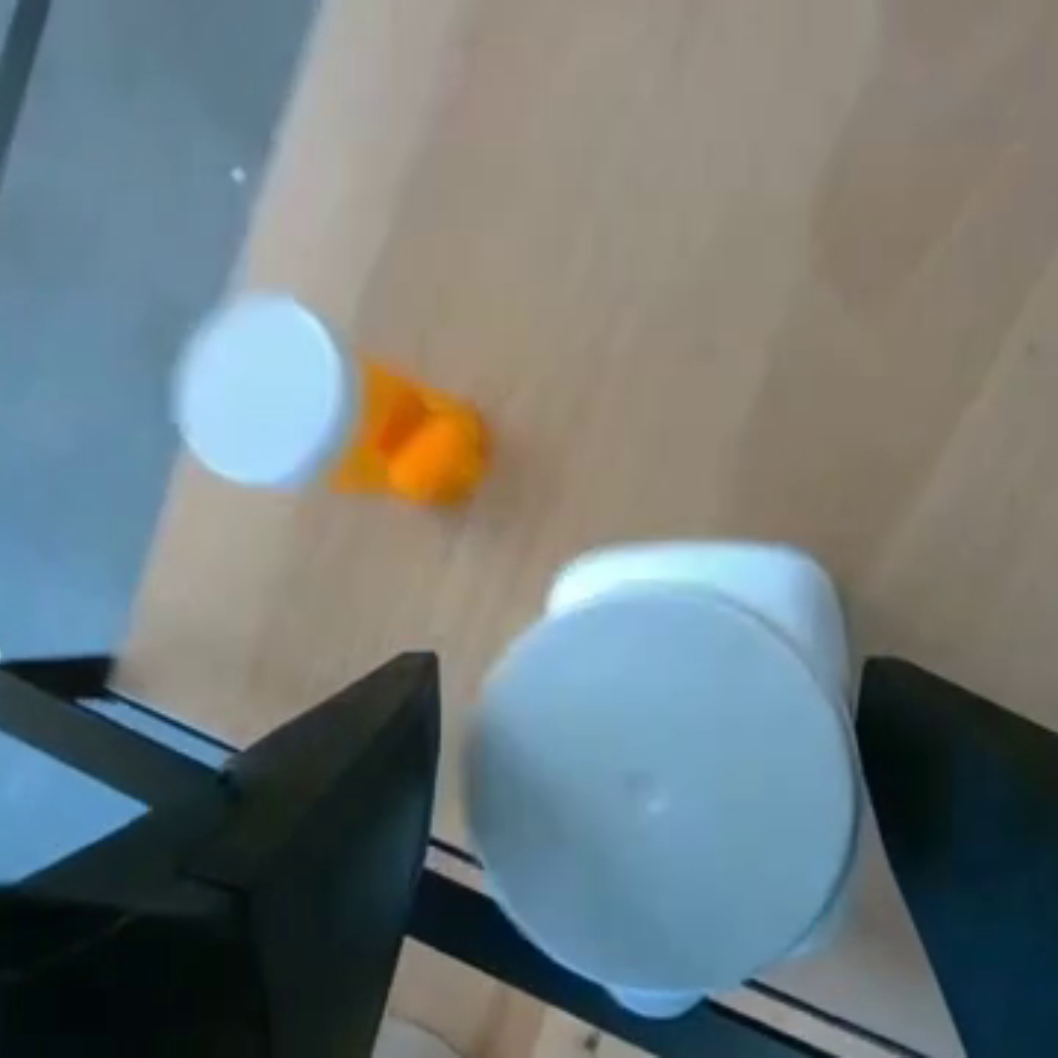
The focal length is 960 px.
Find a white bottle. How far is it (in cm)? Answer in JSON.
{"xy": [665, 777], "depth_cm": 8.9}
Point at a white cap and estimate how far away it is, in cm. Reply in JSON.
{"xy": [307, 407], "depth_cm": 13.1}
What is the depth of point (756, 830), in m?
0.09
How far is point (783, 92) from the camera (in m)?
0.18
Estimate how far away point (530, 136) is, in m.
0.19
